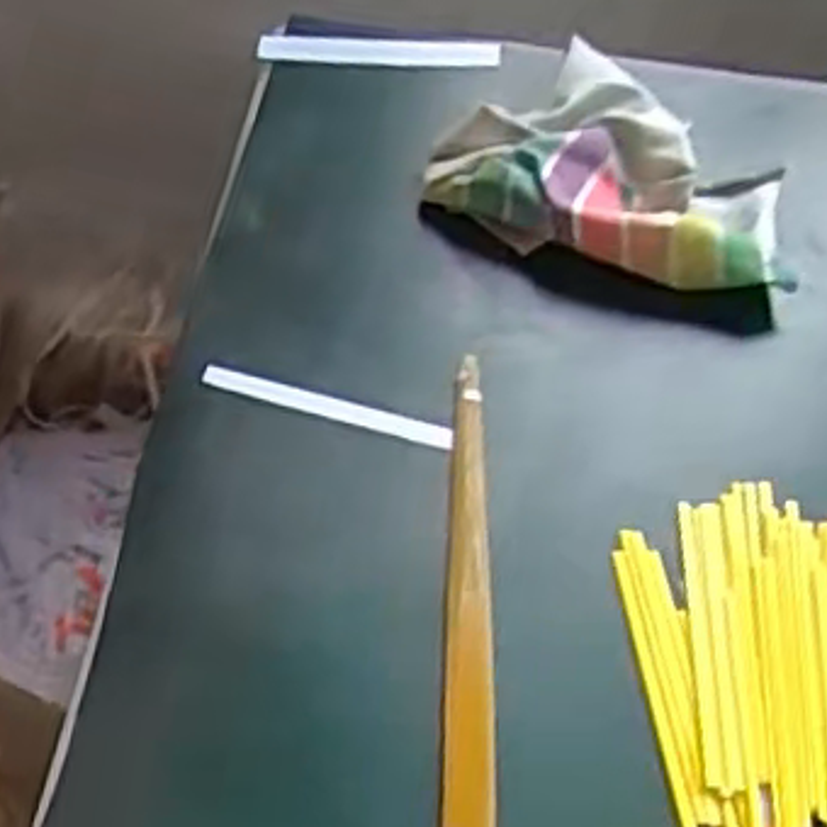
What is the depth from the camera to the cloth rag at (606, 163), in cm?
60.1
